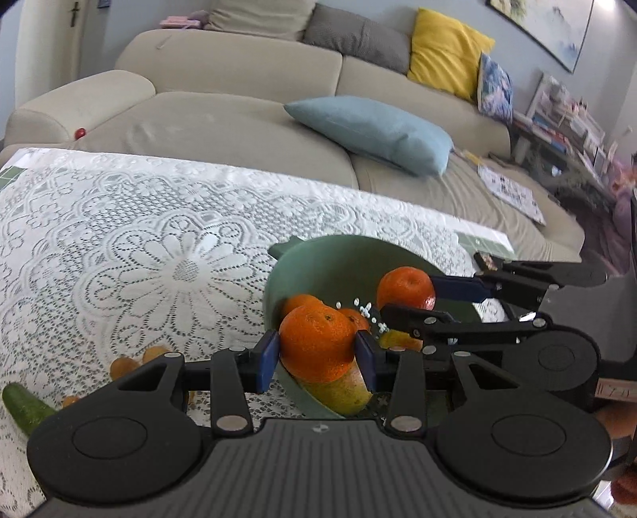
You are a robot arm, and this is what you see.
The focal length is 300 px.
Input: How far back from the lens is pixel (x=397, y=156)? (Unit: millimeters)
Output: 686 mm
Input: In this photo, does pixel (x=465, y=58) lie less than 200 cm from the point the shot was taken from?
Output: yes
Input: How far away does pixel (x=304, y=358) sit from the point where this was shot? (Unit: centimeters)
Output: 13.8 cm
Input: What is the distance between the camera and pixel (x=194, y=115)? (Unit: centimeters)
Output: 66.5 cm
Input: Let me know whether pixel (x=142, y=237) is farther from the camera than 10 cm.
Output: yes
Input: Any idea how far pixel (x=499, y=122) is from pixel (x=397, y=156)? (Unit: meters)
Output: 1.007 m
